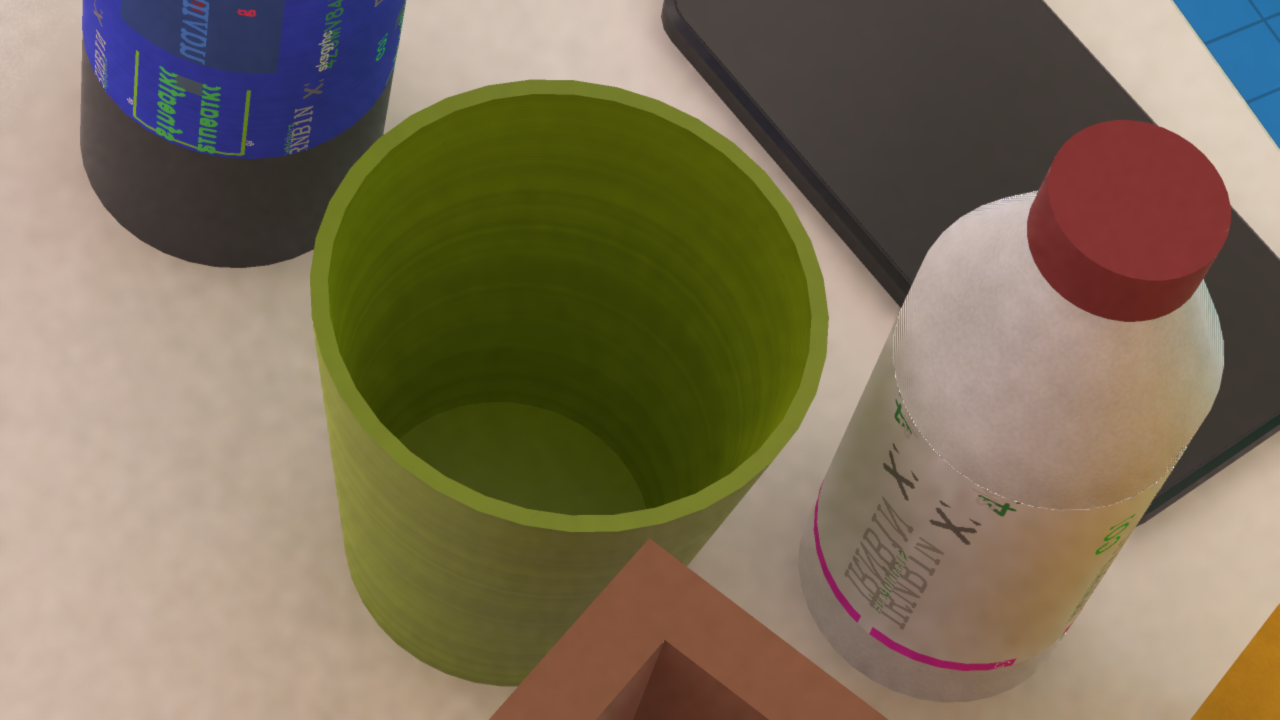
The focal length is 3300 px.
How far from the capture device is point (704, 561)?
2.081 feet

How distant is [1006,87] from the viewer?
2.267 ft

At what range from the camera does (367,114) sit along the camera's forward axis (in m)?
0.626

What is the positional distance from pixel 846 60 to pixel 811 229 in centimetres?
3.9

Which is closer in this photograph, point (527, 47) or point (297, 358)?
point (297, 358)

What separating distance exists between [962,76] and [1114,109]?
33mm

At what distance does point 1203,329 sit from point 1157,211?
3.2cm

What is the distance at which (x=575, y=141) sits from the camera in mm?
581

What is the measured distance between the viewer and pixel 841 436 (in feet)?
2.142

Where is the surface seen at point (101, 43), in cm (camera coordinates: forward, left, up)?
(60.7, 9.9, 5.8)

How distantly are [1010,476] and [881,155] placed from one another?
0.463 feet

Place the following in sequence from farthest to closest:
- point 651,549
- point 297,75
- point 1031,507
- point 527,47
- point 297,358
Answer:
point 527,47
point 297,358
point 297,75
point 1031,507
point 651,549

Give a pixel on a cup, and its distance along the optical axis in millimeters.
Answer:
[550, 357], 628 millimeters

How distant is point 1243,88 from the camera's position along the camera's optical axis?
160.7cm

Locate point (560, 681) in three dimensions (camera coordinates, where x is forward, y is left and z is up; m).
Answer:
(0.485, 0.012, -0.047)

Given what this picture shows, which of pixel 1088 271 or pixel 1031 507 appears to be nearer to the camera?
pixel 1088 271

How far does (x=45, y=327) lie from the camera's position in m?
0.636

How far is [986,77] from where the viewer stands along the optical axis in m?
0.691
